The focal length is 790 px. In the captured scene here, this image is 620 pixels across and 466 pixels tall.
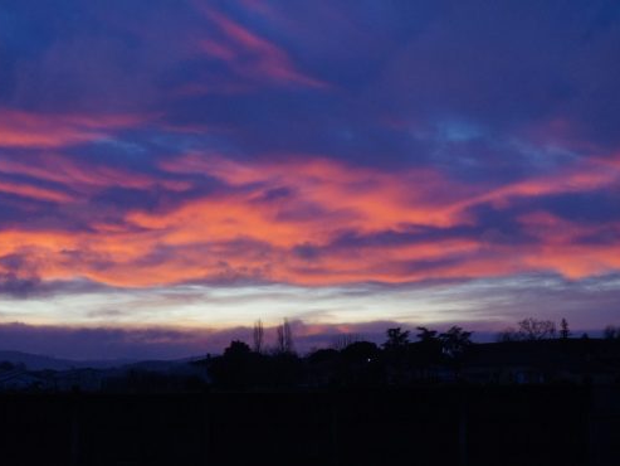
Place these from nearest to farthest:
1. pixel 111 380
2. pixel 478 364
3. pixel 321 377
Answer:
pixel 111 380 → pixel 321 377 → pixel 478 364

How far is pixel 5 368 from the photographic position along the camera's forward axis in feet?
197

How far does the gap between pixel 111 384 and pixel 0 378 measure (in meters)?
16.5

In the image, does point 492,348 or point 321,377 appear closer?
point 321,377

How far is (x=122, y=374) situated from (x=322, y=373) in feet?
43.5

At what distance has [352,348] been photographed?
6792cm

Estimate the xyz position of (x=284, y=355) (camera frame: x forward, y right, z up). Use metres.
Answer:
(53.79, -1.72, -8.38)

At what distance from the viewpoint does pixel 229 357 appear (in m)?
45.2

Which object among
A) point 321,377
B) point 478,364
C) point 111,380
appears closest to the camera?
point 111,380

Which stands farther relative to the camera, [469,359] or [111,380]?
[469,359]

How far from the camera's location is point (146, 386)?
103 feet

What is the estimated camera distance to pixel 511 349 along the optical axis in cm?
5962

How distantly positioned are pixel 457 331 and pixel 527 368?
59.5ft

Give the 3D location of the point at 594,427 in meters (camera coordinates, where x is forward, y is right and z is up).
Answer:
(16.08, 5.73, -3.92)

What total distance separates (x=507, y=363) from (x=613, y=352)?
854cm

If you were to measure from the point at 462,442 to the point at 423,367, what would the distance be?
4737 centimetres

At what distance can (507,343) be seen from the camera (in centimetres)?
6267

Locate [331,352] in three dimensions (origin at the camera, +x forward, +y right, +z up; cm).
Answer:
(7042, 191, -1061)

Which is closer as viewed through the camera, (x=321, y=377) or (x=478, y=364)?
(x=321, y=377)

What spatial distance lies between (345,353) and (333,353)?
447 cm

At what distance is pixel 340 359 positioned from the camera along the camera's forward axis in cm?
6058

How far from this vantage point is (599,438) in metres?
16.1

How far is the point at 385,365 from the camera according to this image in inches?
2299
